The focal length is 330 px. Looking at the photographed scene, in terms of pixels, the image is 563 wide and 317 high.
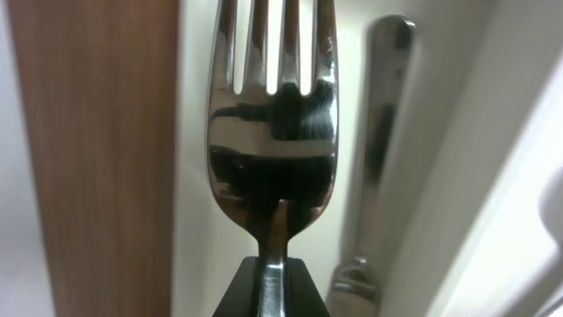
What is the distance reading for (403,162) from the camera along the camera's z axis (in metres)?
0.156

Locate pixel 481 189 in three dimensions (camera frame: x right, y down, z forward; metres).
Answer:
(0.089, 0.014, 0.148)

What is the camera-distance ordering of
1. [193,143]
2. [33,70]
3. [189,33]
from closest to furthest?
[189,33], [193,143], [33,70]

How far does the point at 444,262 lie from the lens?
16.5 cm

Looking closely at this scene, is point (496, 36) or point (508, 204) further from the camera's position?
point (508, 204)

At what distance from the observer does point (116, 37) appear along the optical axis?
0.205 meters

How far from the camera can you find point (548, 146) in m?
0.136

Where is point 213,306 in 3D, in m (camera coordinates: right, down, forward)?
(-0.053, 0.115, 0.254)

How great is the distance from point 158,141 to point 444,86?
17.3cm

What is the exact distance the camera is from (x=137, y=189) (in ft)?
0.806

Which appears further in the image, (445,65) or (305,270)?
(445,65)

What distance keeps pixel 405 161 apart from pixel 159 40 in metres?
0.153

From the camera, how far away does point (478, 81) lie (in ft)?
0.438

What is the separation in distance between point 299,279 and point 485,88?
111 millimetres

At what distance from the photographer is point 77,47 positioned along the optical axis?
22.2 centimetres

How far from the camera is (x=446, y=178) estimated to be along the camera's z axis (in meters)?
0.151

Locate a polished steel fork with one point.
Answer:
(272, 124)

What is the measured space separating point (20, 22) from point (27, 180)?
0.143m
